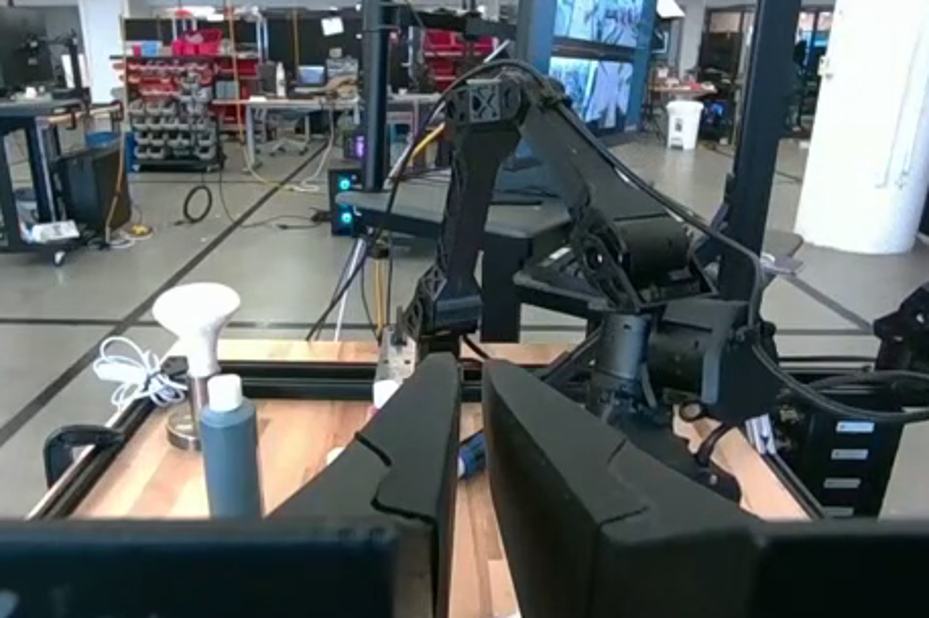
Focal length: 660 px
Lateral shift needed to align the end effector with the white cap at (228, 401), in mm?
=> 142 millimetres to the left
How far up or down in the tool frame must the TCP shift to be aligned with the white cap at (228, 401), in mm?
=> 199 millimetres down
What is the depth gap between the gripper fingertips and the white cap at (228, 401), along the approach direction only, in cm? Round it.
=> 32 centimetres
